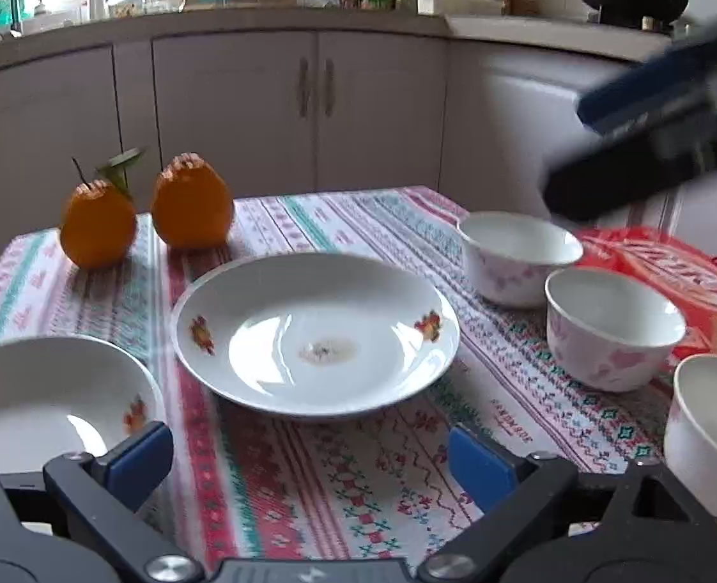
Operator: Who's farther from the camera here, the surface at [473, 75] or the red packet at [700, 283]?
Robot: The surface at [473, 75].
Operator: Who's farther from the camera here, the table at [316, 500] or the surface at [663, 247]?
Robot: The surface at [663, 247].
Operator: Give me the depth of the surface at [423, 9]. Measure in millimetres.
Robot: About 1134 mm.
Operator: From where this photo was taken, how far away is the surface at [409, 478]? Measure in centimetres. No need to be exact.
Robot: About 23 cm.
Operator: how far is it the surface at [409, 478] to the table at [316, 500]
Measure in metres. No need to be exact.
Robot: About 0.05 m.
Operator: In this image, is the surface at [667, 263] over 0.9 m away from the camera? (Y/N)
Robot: N.
